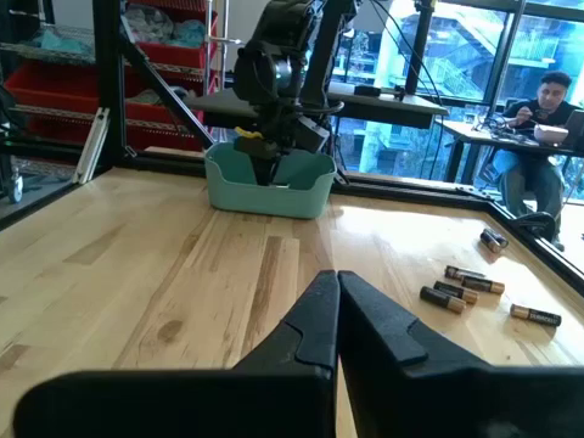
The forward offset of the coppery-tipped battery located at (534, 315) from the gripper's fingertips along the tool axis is 0.265 m.
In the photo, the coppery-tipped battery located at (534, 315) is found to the right of the gripper.
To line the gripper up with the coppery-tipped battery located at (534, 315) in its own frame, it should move 0.240 m to the right and 0.192 m down.
